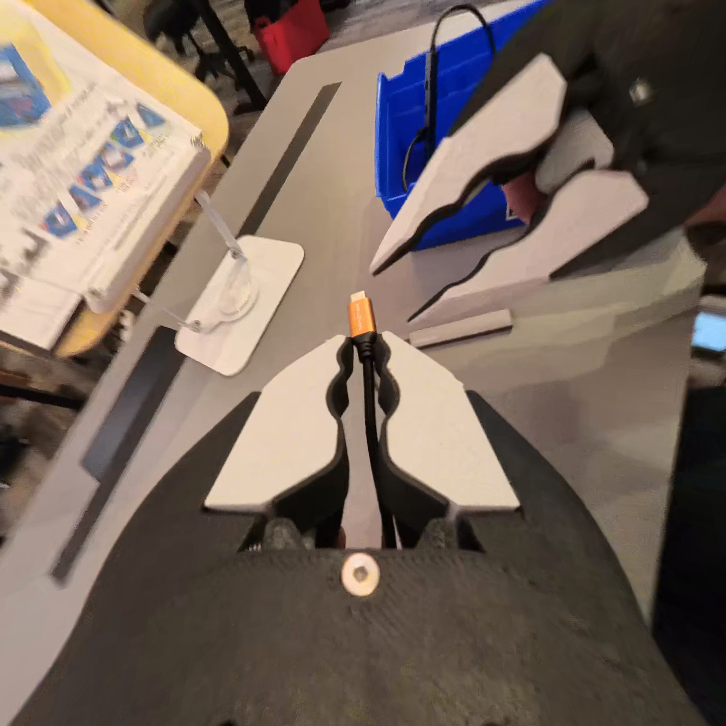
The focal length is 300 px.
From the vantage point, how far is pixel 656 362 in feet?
0.838

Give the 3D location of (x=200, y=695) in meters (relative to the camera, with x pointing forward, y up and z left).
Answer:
(0.038, -0.042, 0.020)

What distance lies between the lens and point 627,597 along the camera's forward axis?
5.0 centimetres

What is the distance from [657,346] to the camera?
0.259 metres

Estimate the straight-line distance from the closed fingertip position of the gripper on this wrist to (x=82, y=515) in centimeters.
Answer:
56.5

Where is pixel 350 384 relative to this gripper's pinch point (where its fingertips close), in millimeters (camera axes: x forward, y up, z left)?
(215, -36, 15)

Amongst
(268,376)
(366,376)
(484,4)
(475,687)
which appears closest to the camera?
(475,687)

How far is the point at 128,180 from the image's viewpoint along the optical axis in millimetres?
314

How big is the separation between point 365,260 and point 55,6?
0.393 metres

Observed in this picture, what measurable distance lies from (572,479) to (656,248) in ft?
0.762

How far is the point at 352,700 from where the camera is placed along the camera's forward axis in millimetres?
38

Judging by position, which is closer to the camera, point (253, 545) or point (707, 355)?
point (253, 545)

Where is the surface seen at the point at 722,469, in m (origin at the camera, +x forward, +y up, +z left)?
(0.255, -0.089, -0.301)

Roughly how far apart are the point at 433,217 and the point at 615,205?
2.73 inches

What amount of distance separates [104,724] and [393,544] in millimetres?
91

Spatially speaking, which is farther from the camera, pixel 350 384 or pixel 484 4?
pixel 484 4

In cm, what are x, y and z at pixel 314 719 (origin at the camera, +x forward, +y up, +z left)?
(3.6, -4.3, 0.6)

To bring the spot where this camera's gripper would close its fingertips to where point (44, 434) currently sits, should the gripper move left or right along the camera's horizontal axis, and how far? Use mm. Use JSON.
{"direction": "left", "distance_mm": 1863}

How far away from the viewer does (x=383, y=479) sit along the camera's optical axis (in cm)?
7.2

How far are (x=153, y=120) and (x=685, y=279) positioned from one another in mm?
546

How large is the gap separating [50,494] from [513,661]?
71.5cm

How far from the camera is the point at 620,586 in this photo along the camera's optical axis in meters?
0.051

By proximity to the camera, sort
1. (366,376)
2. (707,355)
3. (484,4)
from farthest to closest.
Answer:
(484,4), (707,355), (366,376)

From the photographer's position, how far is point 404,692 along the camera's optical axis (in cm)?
3.8

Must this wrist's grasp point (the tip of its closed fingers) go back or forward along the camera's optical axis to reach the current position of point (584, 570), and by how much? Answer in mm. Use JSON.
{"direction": "back", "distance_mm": 90}

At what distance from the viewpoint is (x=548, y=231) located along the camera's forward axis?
0.410ft
